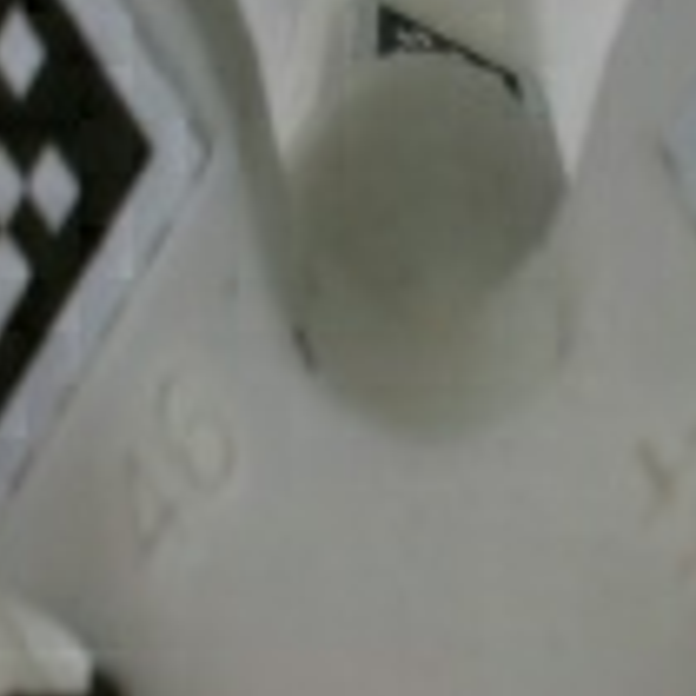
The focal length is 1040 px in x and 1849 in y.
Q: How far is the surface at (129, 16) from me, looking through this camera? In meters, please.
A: around 0.07 meters
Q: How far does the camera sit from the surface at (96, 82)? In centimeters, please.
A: around 7 centimeters
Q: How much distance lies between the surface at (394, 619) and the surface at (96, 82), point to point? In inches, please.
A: around 1 inch
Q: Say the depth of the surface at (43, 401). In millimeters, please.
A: around 73 millimeters
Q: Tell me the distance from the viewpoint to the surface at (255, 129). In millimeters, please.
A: around 71 millimeters
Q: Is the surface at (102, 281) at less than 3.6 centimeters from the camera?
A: nope
